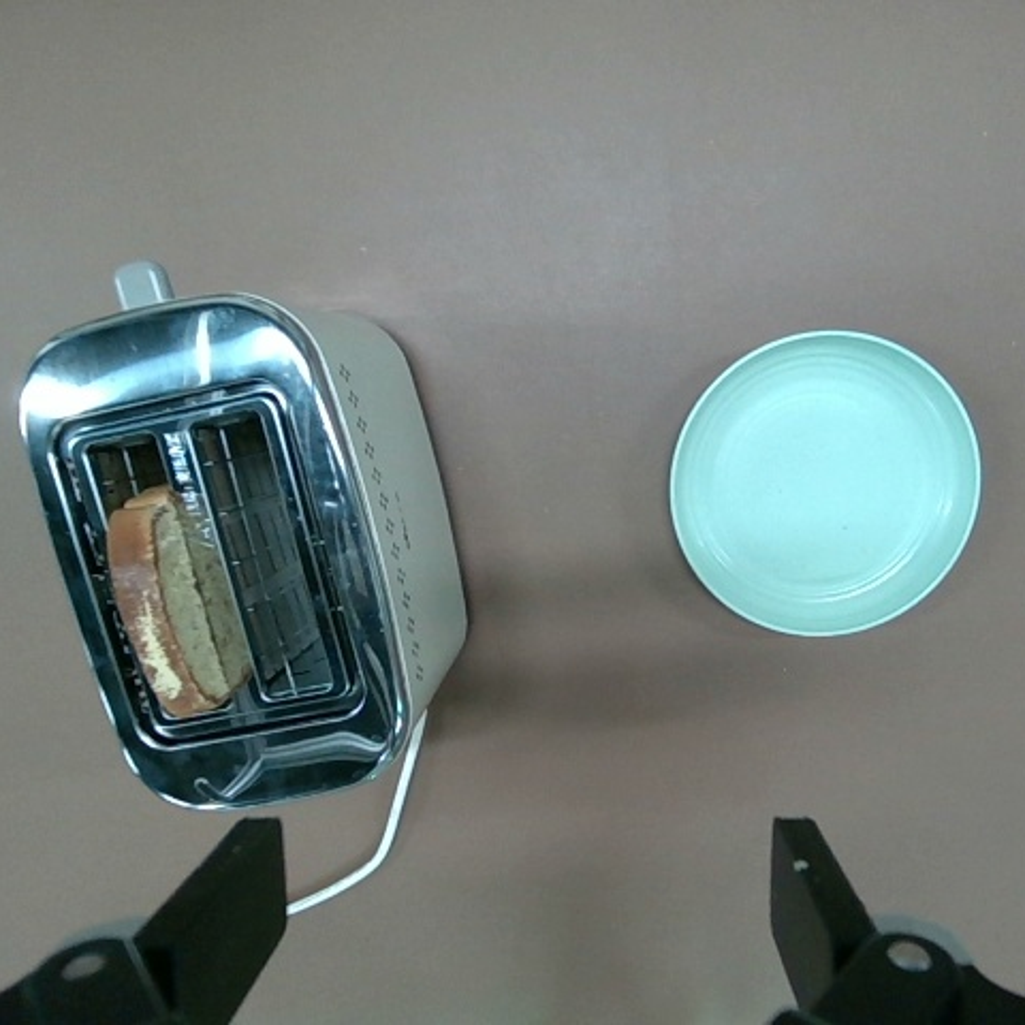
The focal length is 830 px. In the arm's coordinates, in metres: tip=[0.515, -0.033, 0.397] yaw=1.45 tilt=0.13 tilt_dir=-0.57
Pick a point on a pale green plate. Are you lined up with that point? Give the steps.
Pale green plate: at (825, 468)
Spot straight below the gripper: (601, 491)
Gap right in the picture ≈ 0.148 m
Gap up in the picture ≈ 0.015 m
Picture right, in the arm's axes = (cos(yaw), sin(yaw)) = (cos(1.45), sin(1.45)) = (0.121, 0.993)
Picture up, in the arm's axes = (-sin(yaw), cos(yaw)) = (-0.993, 0.121)
Move = gap right × picture right + gap up × picture up = 0.148 × (0.121, 0.993) + 0.015 × (-0.993, 0.121) = (0.003, 0.149) m
Target = tip + move = (0.515, -0.033) + (0.003, 0.149) = (0.518, 0.116) m
Length of the move = √(0.003² + 0.149²) = 0.149 m
Lined up (within 0.02 m)? 0.149 ≥ 0.02, so no
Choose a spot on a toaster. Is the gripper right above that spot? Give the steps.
Toaster: at (280, 417)
Spot straight below the gripper: (601, 491)
Gap right in the picture ≈ -0.140 m
Gap up in the picture ≈ 0.067 m
Picture right, in the arm's axes = (cos(yaw), sin(yaw)) = (cos(1.45), sin(1.45)) = (0.121, 0.993)
Picture up, in the arm's axes = (-sin(yaw), cos(yaw)) = (-0.993, 0.121)
Move = gap right × picture right + gap up × picture up = -0.140 × (0.121, 0.993) + 0.067 × (-0.993, 0.121) = (-0.083, -0.131) m
Target = tip + move = (0.515, -0.033) + (-0.083, -0.131) = (0.432, -0.164) m
Length of the move = √((-0.083)² + (-0.131)²) = 0.155 m
Lined up (within 0.02 m)? 0.155 ≥ 0.02, so no
